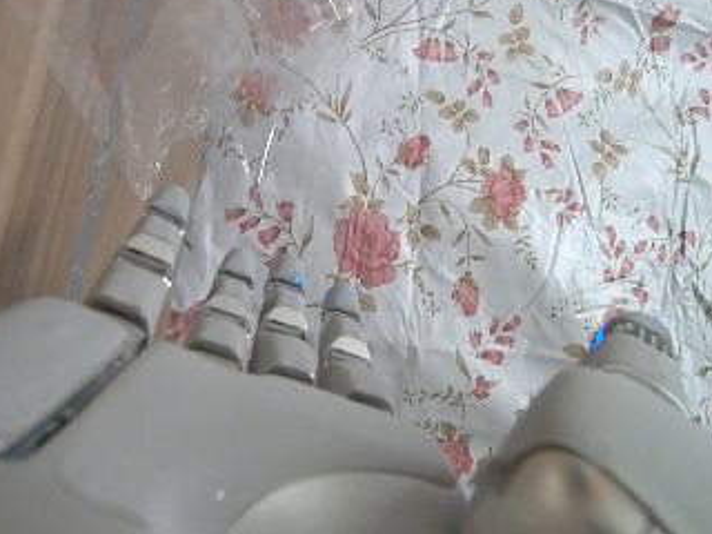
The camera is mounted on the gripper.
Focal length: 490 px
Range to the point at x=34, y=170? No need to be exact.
The point at x=34, y=170 has a depth from the camera of 19 cm.
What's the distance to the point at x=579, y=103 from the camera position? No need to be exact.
The point at x=579, y=103 is at a depth of 65 cm.
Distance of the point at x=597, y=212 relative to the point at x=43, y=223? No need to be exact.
The distance of the point at x=43, y=223 from the point at x=597, y=212 is about 61 cm.
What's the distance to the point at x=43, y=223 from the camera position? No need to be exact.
Relative to the camera, the point at x=43, y=223 sits at a depth of 20 cm.
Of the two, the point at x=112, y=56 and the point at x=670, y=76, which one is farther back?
Of the point at x=112, y=56 and the point at x=670, y=76, the camera is farther from the point at x=670, y=76.
